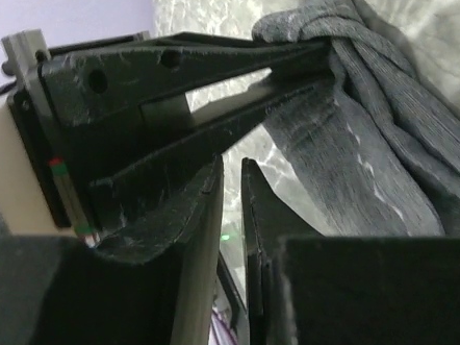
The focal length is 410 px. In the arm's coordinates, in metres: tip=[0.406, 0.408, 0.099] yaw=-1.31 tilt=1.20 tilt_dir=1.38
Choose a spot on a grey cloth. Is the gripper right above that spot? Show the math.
Grey cloth: pixel (390, 165)
Going straight down, the gripper lands at: (368, 135)
Offset right in the image ~ 0.016 m
Offset up in the image ~ -0.004 m
Image right, in the arm's axes = (cos(yaw), sin(yaw)) = (cos(-1.31), sin(-1.31)) = (0.258, -0.966)
Image up, in the arm's axes = (-sin(yaw), cos(yaw)) = (0.966, 0.258)
Move = offset right * image right + offset up * image up = 0.016 * (0.258, -0.966) + (-0.004) * (0.966, 0.258) = (0.000, -0.016) m
Target = tip + move = (0.406, 0.408) + (0.000, -0.016) = (0.406, 0.392) m
Distance to move = sqrt(0.000**2 + (-0.016)**2) = 0.016 m
Lined up (within 0.02 m)? 0.016 < 0.02, so yes
